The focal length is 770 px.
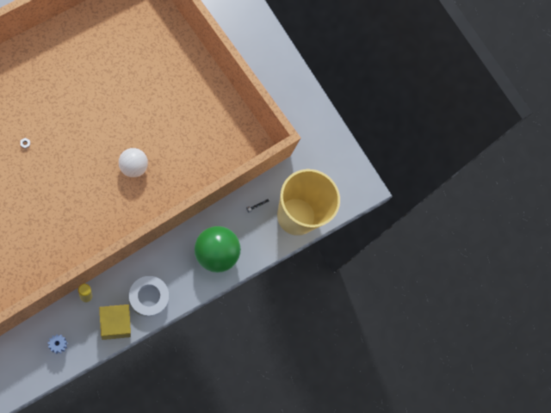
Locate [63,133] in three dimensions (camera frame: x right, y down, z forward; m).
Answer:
(-0.318, -0.109, 1.148)

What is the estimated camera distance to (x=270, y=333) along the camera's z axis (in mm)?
2063

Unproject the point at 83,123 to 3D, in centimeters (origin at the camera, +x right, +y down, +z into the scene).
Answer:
(-29.0, -12.6, 115.9)

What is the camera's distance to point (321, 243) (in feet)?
6.930

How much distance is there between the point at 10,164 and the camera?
1.120 meters

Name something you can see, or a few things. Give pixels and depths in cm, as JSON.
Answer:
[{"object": "ball", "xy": [217, 249], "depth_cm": 107.6}, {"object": "cube", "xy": [114, 322], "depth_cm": 104.6}, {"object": "gear", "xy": [61, 344], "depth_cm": 104.0}]

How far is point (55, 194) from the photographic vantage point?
111.9 cm

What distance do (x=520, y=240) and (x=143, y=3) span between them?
145.3cm

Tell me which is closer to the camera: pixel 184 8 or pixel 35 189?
pixel 35 189

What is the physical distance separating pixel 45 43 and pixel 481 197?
4.867ft

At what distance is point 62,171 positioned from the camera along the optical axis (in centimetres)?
113.1

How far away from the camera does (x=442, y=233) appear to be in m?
2.238

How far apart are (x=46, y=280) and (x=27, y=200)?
0.396 feet

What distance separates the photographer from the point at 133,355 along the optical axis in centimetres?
198.1

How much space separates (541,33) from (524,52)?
0.321 feet

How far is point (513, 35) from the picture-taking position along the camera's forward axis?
2480 mm
